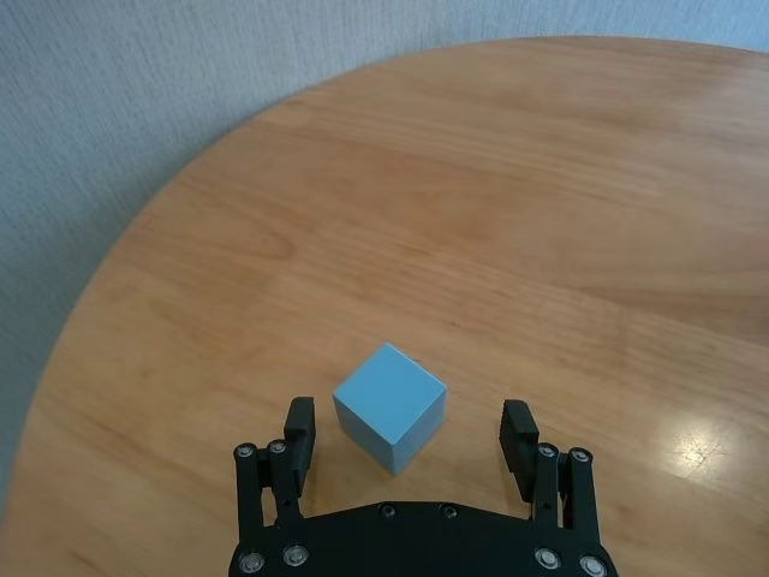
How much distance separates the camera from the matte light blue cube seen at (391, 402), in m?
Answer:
About 0.166 m
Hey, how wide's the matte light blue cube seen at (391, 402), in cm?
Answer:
About 3.9 cm
